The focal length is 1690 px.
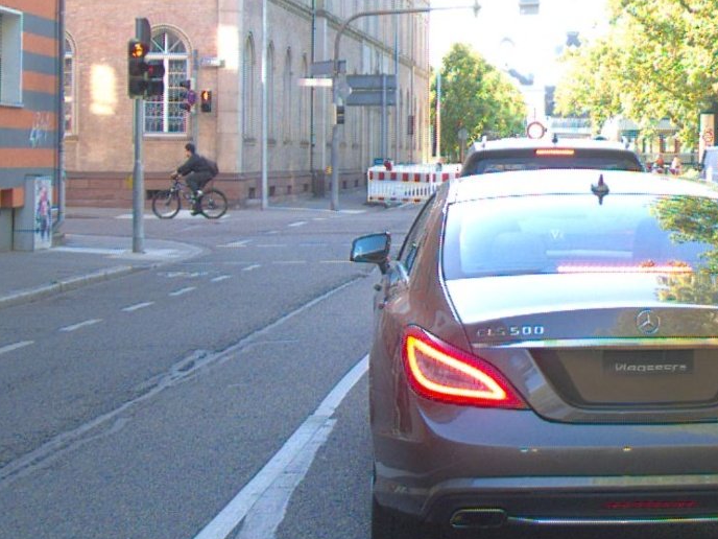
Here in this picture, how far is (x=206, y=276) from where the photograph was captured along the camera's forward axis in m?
22.4

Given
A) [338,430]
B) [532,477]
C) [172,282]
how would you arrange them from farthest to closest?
1. [172,282]
2. [338,430]
3. [532,477]

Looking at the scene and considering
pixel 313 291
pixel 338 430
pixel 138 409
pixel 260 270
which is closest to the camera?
pixel 338 430

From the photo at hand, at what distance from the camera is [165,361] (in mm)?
13288

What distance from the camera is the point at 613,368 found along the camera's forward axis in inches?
222

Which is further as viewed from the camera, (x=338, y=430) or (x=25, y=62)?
(x=25, y=62)

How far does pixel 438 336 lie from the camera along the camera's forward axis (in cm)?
576

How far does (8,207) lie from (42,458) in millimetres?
17288

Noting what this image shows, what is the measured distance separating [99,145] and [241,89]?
12.9 ft

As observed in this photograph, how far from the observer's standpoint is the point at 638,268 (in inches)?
238

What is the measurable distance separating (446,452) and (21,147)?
2149 centimetres

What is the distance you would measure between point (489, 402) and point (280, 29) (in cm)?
4562

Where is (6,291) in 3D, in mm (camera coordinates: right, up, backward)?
(-3824, -218, -19397)

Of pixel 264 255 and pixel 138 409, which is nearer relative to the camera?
pixel 138 409

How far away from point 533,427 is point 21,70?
21792 mm

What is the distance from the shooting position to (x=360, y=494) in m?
7.95

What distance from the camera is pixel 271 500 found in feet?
25.5

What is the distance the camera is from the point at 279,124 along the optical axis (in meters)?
50.7

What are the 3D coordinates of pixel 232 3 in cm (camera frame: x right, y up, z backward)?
(-329, 662, -4477)

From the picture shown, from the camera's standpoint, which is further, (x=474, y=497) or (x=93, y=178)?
(x=93, y=178)

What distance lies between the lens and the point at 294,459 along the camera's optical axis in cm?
886

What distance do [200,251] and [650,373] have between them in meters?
23.0

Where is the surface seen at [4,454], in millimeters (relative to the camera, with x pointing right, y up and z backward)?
(-1852, -925, -9435)
